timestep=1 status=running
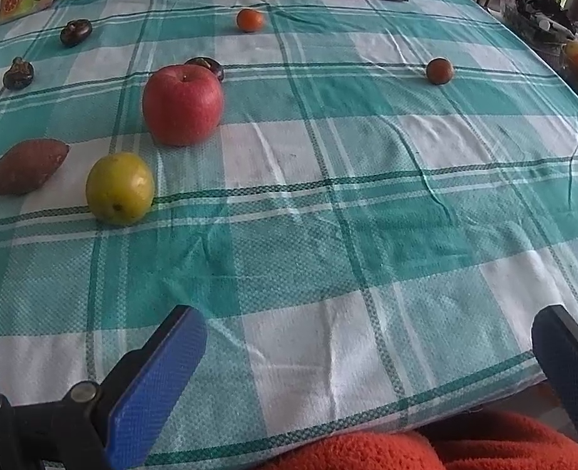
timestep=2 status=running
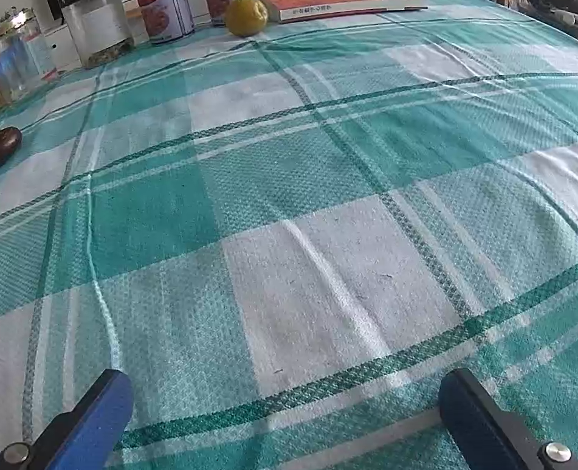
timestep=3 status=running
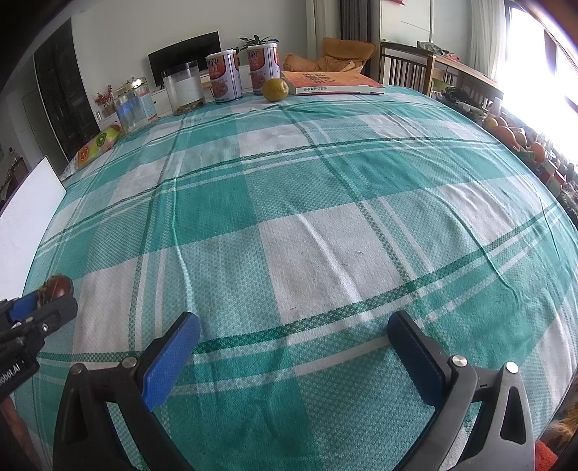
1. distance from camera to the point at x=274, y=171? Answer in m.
0.198m
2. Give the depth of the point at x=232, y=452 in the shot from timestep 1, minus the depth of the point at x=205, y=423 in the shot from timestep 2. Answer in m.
0.075m
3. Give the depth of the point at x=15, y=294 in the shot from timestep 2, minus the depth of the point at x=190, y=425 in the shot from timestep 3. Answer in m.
0.082m
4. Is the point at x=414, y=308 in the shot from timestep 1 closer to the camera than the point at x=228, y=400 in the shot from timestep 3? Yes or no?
No
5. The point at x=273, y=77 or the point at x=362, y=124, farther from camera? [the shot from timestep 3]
The point at x=273, y=77
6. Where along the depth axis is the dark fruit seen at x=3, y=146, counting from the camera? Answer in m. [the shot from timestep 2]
0.270m
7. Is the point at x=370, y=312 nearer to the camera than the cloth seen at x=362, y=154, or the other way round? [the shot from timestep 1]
The point at x=370, y=312
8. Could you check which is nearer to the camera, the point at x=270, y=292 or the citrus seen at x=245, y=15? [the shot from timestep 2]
The point at x=270, y=292
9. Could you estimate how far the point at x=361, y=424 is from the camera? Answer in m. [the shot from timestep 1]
0.197m
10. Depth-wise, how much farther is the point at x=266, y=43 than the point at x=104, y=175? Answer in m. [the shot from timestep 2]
0.133m
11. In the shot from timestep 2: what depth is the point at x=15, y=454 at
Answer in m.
0.056m
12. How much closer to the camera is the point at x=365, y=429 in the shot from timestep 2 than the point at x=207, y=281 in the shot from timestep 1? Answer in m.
0.140m
